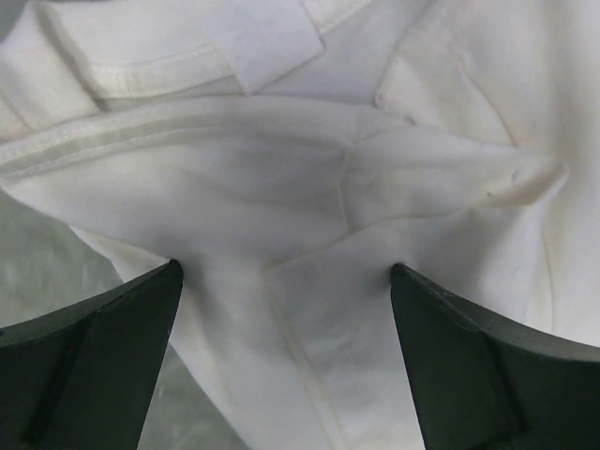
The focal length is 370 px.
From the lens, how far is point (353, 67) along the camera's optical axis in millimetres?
123

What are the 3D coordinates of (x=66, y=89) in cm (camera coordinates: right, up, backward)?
(-7.7, 4.5, -12.0)

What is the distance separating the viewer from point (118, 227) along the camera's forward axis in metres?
0.134

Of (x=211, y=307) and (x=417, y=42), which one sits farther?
(x=211, y=307)

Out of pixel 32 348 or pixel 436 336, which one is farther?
pixel 436 336

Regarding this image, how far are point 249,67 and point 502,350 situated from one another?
0.107 m

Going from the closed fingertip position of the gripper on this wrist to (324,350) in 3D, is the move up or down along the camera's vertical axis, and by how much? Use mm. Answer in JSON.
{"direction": "down", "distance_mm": 35}

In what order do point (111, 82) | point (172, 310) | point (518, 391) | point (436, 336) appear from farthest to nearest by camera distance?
point (172, 310) > point (111, 82) > point (436, 336) > point (518, 391)

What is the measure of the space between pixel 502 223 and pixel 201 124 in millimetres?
117

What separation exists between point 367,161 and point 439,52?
0.142ft

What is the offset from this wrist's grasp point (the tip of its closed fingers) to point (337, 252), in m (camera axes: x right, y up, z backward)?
(0.021, 0.008, 0.007)

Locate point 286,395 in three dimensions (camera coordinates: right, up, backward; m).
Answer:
(-0.006, -0.077, -0.168)

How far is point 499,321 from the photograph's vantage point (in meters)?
0.089

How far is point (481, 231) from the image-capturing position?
0.462ft

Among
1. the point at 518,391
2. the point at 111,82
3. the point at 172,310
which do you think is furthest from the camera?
the point at 172,310

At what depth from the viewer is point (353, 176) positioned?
13.4 centimetres

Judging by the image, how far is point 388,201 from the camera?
0.453 feet

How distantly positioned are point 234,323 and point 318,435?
0.078m

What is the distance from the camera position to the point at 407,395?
0.172m

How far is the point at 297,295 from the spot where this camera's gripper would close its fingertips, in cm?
1.1

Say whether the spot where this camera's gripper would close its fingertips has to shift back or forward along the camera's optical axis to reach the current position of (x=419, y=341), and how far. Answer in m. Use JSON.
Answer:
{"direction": "back", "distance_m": 0.037}

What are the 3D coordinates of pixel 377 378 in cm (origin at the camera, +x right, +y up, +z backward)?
(3.6, -6.8, -16.5)

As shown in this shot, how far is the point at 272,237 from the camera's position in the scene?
0.139 meters

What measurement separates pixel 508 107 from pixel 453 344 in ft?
0.301

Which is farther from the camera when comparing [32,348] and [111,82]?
[111,82]

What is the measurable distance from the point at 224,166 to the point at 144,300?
52mm

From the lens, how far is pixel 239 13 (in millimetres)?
114
